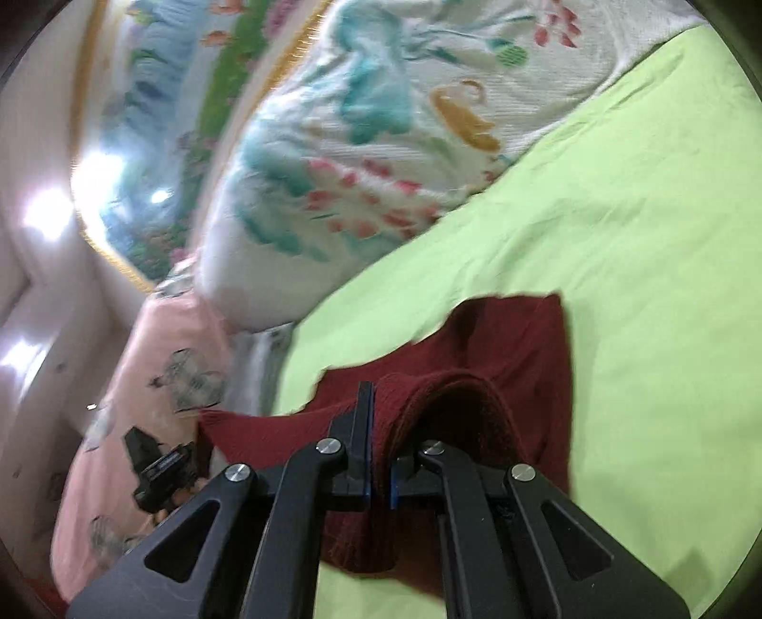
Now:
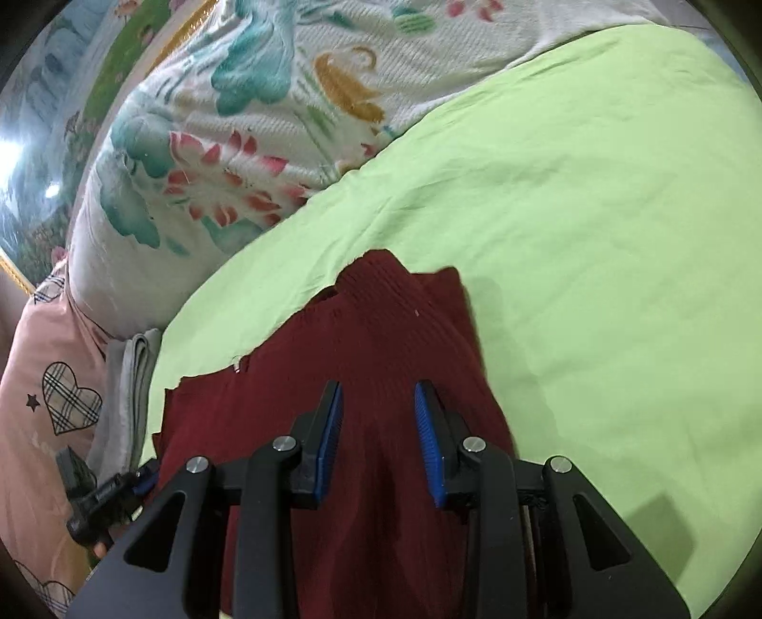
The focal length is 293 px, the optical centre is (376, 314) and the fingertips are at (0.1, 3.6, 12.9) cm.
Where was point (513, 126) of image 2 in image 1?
[606, 164]
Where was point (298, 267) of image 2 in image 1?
[438, 279]
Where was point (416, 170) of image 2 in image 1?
[532, 202]
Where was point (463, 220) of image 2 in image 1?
[569, 252]
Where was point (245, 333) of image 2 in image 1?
[390, 332]
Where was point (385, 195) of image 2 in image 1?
[509, 226]
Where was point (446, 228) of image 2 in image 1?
[557, 259]
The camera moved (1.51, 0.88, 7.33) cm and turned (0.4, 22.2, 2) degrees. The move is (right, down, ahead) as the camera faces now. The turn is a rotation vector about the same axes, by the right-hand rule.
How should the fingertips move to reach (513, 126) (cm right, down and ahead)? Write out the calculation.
In image 1: (606, 164)
Lens distortion: noticeable, but triangulation still works here
With the camera's turn undone = (606, 164) rotated by (-0.4, -22.2, -2) degrees = (455, 188)
Parallax in y = 188 - 126 = 62 px
Pixels from centre = 188 - 314 = -126 px
Depth = (focal length * move down - pixels from centre * move ahead) / parallax = (293 * 0.88 - (-126) * 7.33) / 62 = (257.84 - (-923.58)) / 62 = 1181.42 / 62 = 19.1 cm
Right of the camera ≈ 11.6 cm
Down from the camera ≈ -15.9 cm
Offset = (right, down, depth) - fingertips = (11.6, -15.9, 19.1) - (0.1, 3.6, 12.9) = (11.5, -19.5, 6.2) cm
Between the fingers? no
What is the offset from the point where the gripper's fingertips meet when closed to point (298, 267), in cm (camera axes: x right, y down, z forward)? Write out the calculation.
In image 1: (438, 279)
Lens distortion: too large to triangulate
Depth ≈ 31.2 cm
Right of the camera ≈ -8.6 cm
Down from the camera ≈ -5.2 cm
Offset = (right, down, depth) - fingertips = (-8.6, -5.2, 31.2) - (0.1, 3.6, 12.9) = (-8.7, -8.8, 18.3) cm
Between the fingers? no
